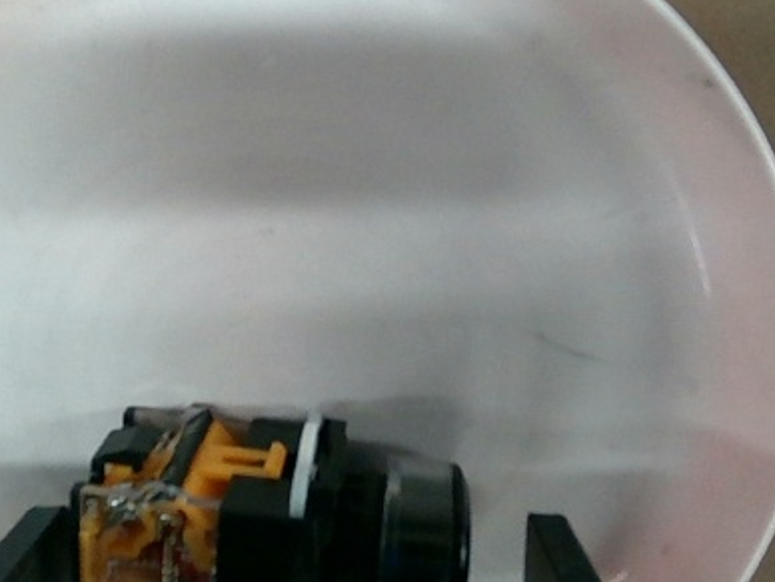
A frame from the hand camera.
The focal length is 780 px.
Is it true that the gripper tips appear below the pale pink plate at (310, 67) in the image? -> yes
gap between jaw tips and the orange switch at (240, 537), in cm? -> 3.9
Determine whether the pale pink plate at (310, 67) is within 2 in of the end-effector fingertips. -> no
